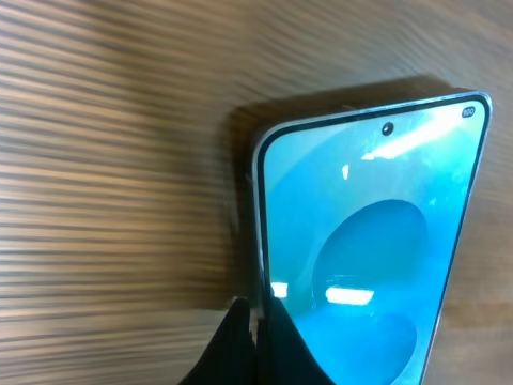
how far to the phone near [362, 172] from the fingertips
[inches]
2 inches.
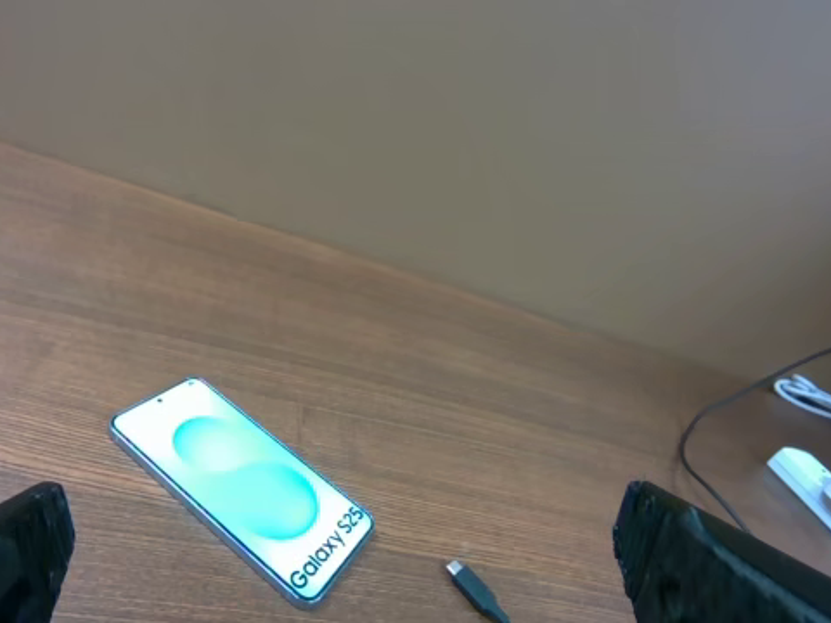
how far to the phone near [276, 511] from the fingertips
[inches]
9 inches.
